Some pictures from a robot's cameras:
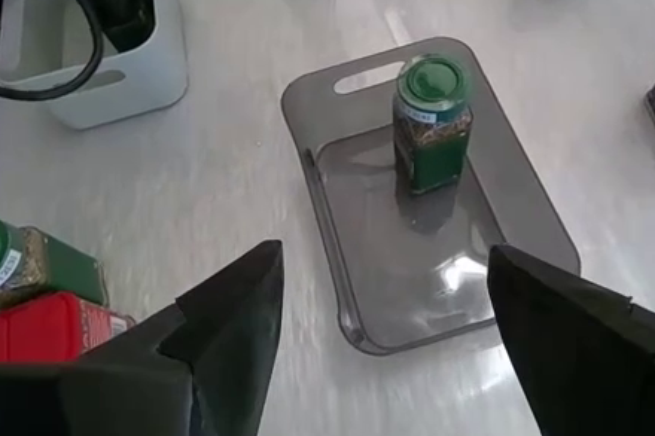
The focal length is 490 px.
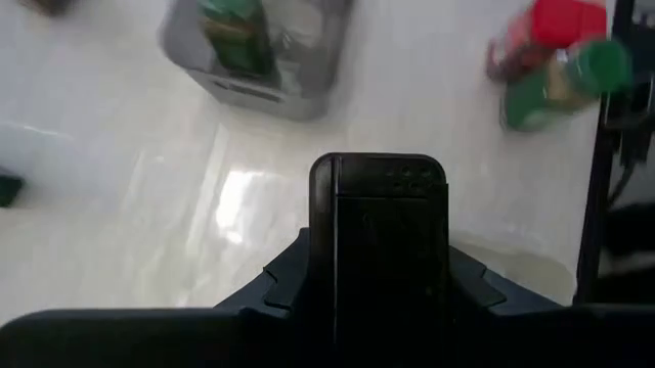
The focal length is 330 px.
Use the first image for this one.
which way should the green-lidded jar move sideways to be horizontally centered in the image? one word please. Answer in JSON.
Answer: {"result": "right"}
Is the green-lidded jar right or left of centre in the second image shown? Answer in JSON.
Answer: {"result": "right"}
